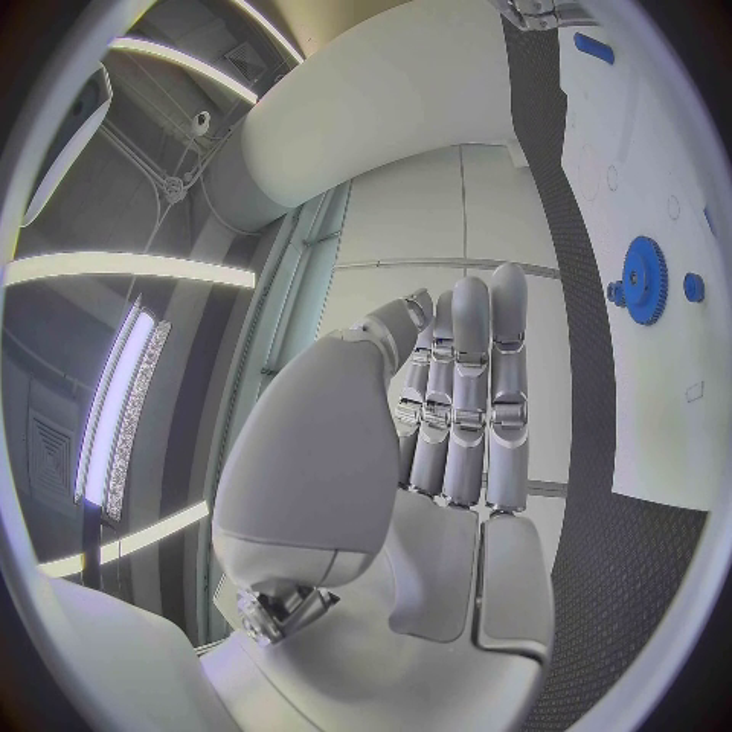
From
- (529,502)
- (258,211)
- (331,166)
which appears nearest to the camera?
(529,502)

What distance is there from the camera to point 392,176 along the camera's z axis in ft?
4.721

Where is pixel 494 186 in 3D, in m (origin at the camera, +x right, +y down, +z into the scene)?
(0.870, -1.002, 1.083)

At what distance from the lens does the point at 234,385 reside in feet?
4.458

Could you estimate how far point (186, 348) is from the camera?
121.7 centimetres

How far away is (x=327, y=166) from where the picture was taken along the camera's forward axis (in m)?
1.107

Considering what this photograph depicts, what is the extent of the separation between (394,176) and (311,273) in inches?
41.41

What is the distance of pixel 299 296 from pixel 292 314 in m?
0.165

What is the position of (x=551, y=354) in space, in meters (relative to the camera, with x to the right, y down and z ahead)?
(0.910, -0.049, 0.806)

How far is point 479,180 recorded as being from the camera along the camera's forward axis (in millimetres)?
1136

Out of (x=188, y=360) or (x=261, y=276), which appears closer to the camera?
(x=188, y=360)

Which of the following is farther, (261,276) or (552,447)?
(261,276)

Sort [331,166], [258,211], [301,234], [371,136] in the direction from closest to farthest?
[371,136]
[331,166]
[258,211]
[301,234]

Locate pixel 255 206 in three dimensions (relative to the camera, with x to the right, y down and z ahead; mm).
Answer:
(-937, -1053, 1365)

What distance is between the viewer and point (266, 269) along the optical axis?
1.627 meters

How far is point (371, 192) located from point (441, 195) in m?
0.581

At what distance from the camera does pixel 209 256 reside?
136.7 centimetres

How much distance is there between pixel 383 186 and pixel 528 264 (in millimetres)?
1176

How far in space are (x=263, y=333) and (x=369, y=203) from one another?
1.232m

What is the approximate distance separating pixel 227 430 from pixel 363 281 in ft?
4.255

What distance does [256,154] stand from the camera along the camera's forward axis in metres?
0.996

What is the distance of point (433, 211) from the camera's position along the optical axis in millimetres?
1207

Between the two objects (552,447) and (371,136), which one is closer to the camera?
(552,447)
